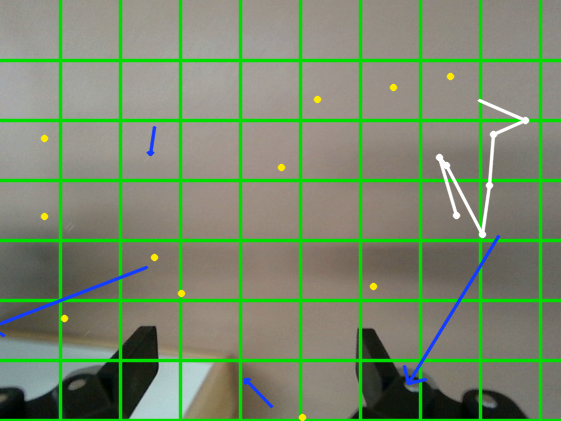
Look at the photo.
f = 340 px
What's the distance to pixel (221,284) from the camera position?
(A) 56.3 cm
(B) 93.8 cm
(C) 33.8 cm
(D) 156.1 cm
C
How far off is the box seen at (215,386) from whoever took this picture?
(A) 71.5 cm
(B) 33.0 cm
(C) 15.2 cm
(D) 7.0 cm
B
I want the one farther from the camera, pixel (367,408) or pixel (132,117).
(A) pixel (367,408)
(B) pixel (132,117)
B
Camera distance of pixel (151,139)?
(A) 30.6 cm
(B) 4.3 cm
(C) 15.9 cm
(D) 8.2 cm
A
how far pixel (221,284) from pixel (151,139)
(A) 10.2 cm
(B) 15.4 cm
B
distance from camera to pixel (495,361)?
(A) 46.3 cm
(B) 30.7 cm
B
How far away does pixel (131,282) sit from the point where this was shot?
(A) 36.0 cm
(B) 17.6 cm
A
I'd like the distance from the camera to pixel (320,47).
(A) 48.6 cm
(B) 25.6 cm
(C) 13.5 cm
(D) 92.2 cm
B
